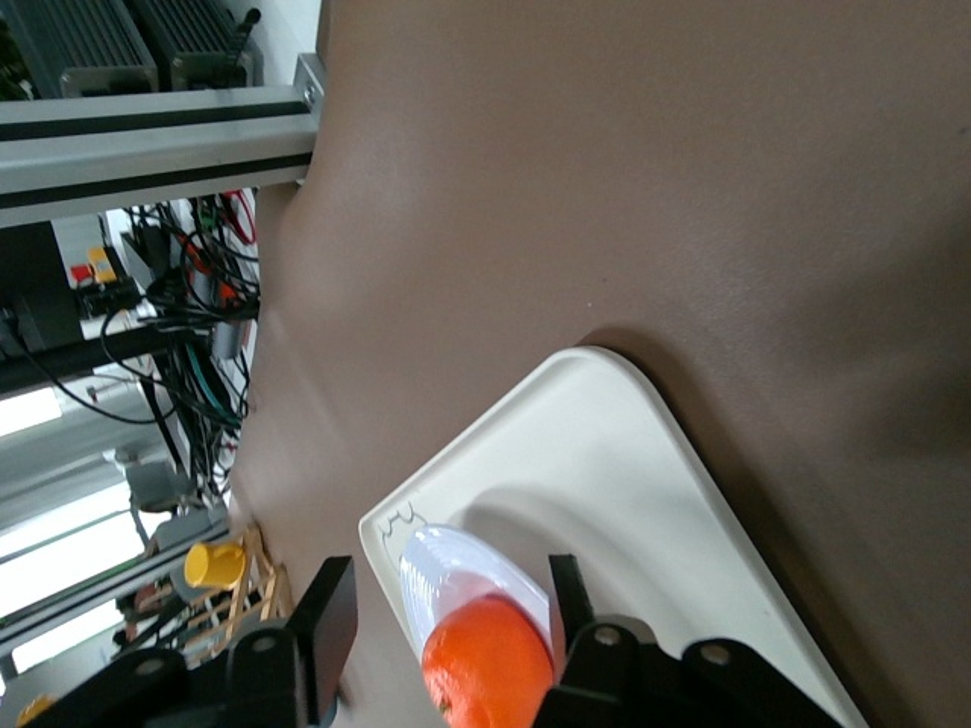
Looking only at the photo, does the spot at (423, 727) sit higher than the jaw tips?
no
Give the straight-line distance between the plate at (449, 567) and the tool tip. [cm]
22.8
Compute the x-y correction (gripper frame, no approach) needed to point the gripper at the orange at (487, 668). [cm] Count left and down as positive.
(-1.1, 11.6)
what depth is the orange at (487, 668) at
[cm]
30.9
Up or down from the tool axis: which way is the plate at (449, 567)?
down
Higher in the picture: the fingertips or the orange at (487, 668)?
the fingertips
